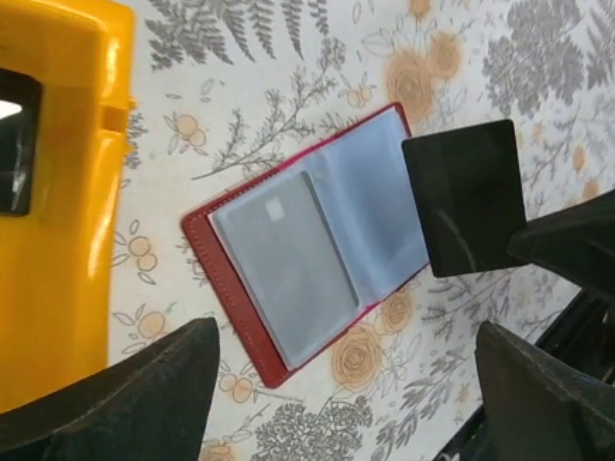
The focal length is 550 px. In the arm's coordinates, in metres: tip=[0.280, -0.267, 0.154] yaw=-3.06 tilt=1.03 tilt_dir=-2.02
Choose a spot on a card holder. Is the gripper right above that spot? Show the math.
Card holder: at (312, 241)
Where the gripper would land: (152, 295)
Gap right in the picture ≈ 0.082 m
Gap up in the picture ≈ 0.025 m
Picture right, in the arm's axes = (cos(yaw), sin(yaw)) = (cos(-3.06), sin(-3.06)) = (-0.997, -0.082)
Picture up, in the arm's axes = (-sin(yaw), cos(yaw)) = (0.082, -0.997)
Move = gap right × picture right + gap up × picture up = 0.082 × (-0.997, -0.082) + 0.025 × (0.082, -0.997) = (-0.080, -0.032) m
Goal = tip + move = (0.280, -0.267) + (-0.080, -0.032) = (0.200, -0.299) m
Distance to move = √((-0.080)² + (-0.032)²) = 0.086 m
Lined up (within 0.02 m)? 0.086 ≥ 0.02, so no
